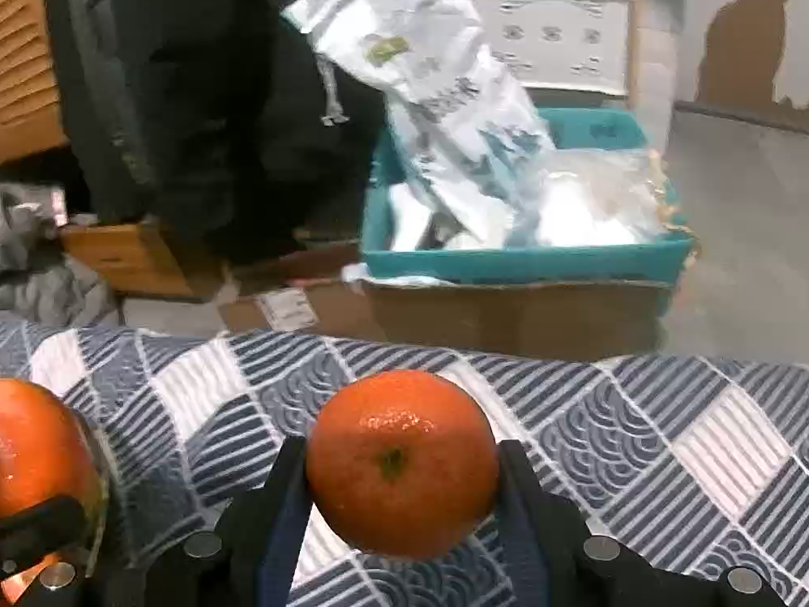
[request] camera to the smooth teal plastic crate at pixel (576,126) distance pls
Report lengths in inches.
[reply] I'd estimate 24.4 in.
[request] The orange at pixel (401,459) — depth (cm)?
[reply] Looks like 9.8 cm.
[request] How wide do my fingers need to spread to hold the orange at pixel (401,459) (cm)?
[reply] Around 4.2 cm, I'd say.
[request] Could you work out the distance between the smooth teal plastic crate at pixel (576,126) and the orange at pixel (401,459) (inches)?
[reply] Roughly 25.6 in.
